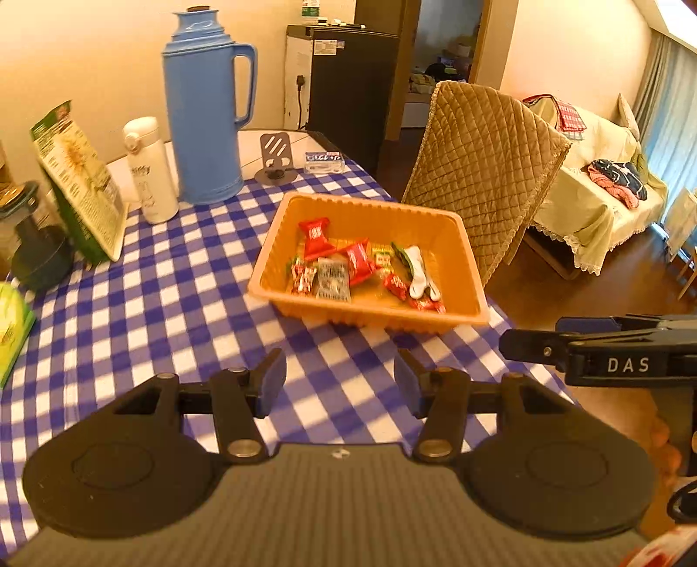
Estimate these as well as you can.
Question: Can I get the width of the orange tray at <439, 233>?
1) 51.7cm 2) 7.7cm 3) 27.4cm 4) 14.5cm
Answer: 3

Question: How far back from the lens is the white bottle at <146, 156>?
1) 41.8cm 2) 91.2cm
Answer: 1

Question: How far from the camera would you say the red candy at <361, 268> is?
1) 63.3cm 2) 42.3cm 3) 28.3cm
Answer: 2

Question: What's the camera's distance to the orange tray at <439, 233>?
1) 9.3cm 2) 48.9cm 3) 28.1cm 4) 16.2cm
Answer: 2

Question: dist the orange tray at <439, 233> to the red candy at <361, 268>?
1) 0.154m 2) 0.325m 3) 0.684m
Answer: 1

